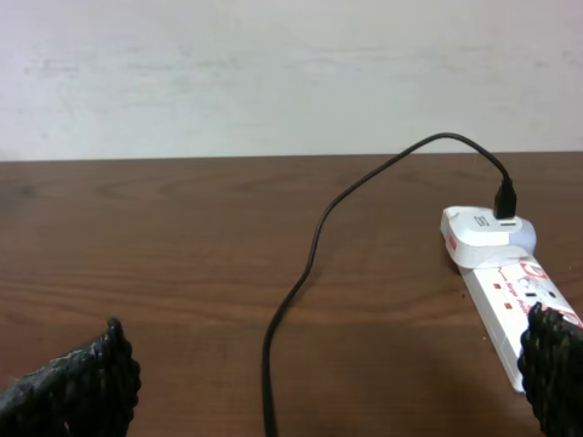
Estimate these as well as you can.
> Depth order question: does the spot at <528, 393> come after the spot at <411, 386> going away from the camera?
1. Yes 2. No
2
> How far is it from the spot at <97, 386> over to the spot at <22, 294>?
1. 0.367 m 2. 0.200 m 3. 0.109 m
1
> How far is the spot at <224, 67> from me, looking through this camera?
1. 0.560 m 2. 0.196 m 3. 0.279 m 4. 0.395 m
1
> How far away from the viewer does the spot at <564, 60> sit?
1. 0.303 m 2. 0.179 m 3. 0.105 m 4. 0.513 m
4
